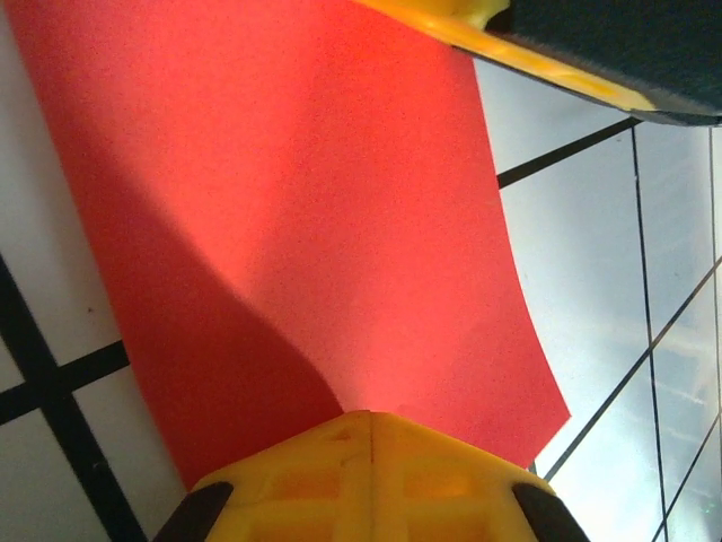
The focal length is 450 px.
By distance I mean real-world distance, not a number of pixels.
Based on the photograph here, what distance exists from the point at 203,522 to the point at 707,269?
0.947 ft

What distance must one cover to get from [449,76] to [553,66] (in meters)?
0.041

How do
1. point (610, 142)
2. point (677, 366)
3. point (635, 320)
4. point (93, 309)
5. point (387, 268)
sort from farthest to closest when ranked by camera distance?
point (677, 366)
point (635, 320)
point (610, 142)
point (387, 268)
point (93, 309)

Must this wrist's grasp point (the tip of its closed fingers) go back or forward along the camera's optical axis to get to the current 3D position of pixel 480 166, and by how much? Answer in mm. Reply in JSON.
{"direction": "forward", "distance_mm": 21}

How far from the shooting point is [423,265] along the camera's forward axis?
0.342 feet

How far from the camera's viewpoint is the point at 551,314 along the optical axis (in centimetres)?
14.3

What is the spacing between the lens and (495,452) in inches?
4.91

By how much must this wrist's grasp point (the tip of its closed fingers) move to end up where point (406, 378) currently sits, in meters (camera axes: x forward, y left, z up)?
(0.009, -0.010, 0.010)

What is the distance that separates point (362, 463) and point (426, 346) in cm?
4.1

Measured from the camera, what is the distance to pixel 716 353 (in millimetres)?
269

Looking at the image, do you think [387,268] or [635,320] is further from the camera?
[635,320]

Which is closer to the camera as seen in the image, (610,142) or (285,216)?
(285,216)

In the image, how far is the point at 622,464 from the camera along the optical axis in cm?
18.8

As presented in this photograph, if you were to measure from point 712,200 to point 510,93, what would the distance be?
19.5 centimetres

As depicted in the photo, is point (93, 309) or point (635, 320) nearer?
point (93, 309)

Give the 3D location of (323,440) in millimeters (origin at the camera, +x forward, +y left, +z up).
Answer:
(78, 6, -29)

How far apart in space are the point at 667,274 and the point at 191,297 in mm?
218

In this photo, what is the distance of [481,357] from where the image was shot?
0.392 ft

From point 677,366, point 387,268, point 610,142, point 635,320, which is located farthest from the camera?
point 677,366

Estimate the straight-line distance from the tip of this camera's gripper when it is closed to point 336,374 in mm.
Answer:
15

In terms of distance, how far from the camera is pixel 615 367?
0.580 feet

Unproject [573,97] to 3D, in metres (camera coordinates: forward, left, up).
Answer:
(0.142, -0.069, 0.056)

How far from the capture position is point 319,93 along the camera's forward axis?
0.274 feet

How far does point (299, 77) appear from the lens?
8.1 cm

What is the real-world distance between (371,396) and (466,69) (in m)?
0.081

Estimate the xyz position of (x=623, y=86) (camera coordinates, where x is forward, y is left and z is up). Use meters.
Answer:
(0.061, -0.036, 0.026)

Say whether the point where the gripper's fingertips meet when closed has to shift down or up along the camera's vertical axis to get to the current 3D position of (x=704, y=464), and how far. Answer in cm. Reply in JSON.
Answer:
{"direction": "down", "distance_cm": 8.1}
